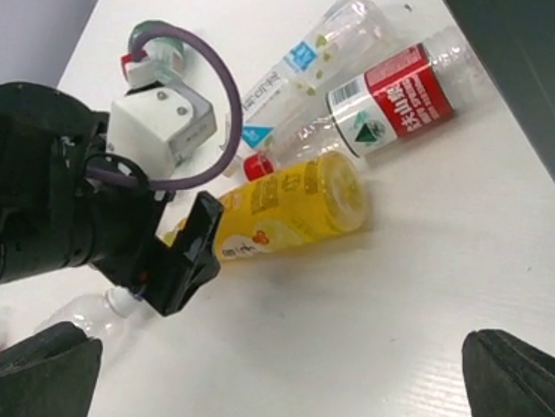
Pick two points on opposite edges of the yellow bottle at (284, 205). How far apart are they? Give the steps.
Physical size ≈ 6.4 cm
Edges: (274, 174), (298, 246)
Size in the image = sqrt((298 - 274)^2 + (246 - 174)^2) = 76 px
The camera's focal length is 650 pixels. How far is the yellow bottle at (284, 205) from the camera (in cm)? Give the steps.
Depth = focal length * physical size / size in the image = 650 * 6.4 / 76 = 54.7 cm
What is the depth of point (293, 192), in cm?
52.4
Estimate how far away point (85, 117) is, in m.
0.369
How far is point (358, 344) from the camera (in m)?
0.519
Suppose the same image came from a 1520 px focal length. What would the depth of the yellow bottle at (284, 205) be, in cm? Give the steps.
Depth = focal length * physical size / size in the image = 1520 * 6.4 / 76 = 128.0 cm
